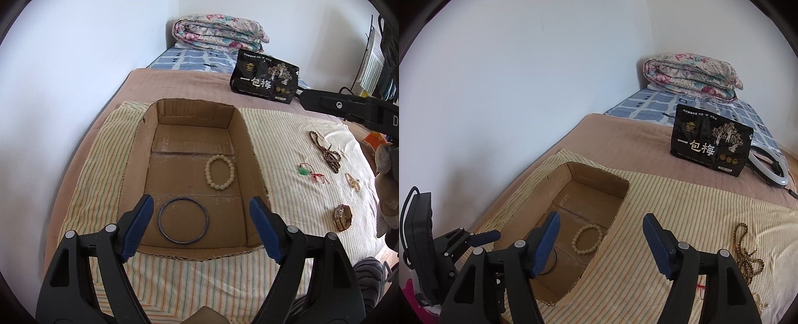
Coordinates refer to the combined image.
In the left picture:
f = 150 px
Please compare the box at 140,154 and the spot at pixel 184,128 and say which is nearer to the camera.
the box at 140,154
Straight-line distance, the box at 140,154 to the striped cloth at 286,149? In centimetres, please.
30.7 cm
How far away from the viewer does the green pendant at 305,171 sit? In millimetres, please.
278 mm
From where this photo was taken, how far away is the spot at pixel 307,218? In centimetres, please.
21.4 cm
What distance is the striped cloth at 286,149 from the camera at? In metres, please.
0.316 m
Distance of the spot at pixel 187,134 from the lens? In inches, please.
12.1 in
